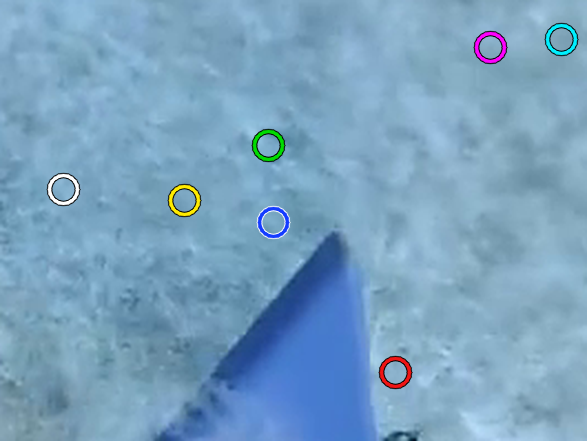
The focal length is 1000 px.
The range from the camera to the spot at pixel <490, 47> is 0.127 metres.
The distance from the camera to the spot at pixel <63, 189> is 0.129 metres.
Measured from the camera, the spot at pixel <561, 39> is 0.128 metres away.
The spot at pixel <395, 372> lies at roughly 0.142 metres from the camera.
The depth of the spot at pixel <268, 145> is 0.129 metres.
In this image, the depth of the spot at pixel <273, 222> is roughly 0.133 metres.
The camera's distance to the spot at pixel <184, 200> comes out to 0.131 metres.
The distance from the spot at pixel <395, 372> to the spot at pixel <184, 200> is 0.039 metres.
